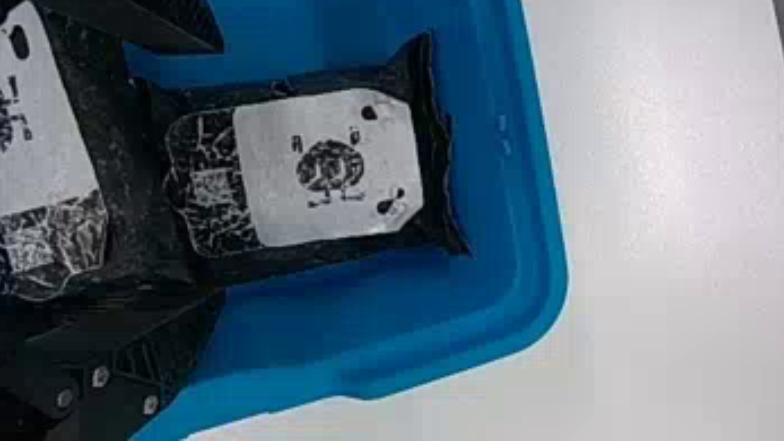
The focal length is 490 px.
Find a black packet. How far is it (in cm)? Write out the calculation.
Position in the image: (197, 118)
Opposite edges: (168, 194), (450, 142)
Size in pixels = √((450 − 168)² + (194 − 142)²) = 287 px
Actual size ≈ 11.0 cm
Distance = focal length × actual size ÷ size in pixels = 490 × 11.0 ÷ 287 = 18.8 cm
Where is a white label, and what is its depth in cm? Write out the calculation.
Position in the image: (328, 143)
Opposite edges: (241, 179), (416, 154)
Size in pixels = √((416 − 241)² + (179 − 154)²) = 177 px
Actual size ≈ 6.6 cm
Distance = focal length × actual size ÷ size in pixels = 490 × 6.6 ÷ 177 = 18.3 cm
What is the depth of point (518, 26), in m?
0.16
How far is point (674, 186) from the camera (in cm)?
25.1
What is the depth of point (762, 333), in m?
0.26
